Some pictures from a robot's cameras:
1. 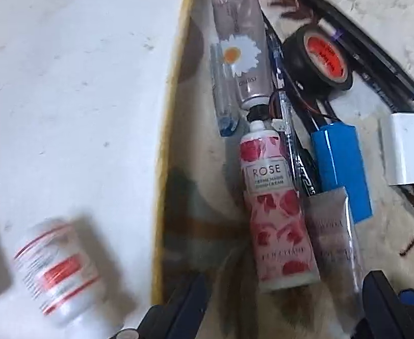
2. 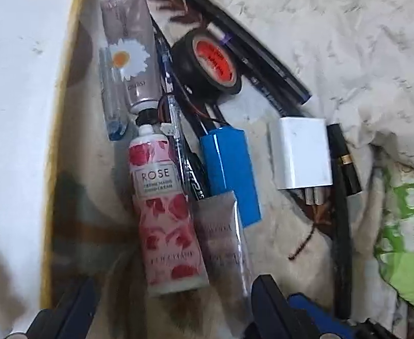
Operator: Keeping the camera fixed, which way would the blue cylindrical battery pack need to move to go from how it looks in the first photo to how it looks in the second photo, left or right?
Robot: Left.
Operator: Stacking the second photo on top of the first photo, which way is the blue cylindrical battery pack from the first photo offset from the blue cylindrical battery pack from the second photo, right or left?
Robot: Right.
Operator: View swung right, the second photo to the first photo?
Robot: No.
